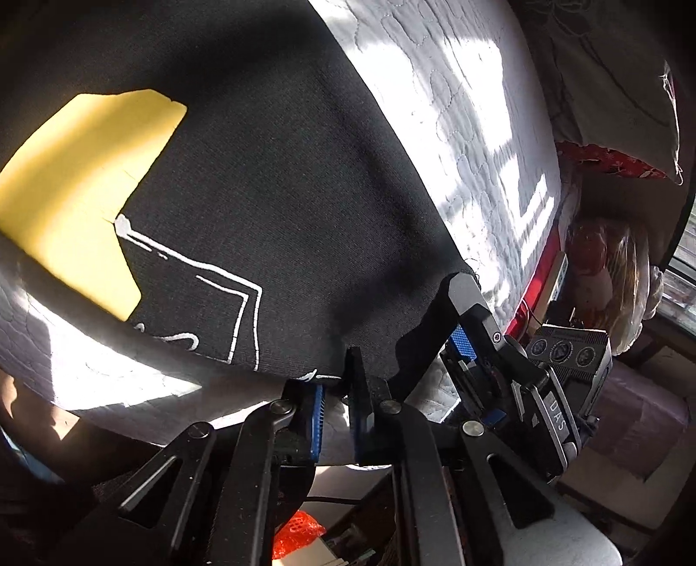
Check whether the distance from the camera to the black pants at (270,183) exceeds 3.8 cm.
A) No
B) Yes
B
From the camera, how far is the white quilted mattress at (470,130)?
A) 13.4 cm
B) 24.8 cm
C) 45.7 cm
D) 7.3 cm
A
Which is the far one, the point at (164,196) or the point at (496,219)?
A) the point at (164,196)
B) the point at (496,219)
B
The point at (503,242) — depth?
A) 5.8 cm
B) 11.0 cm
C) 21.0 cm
C
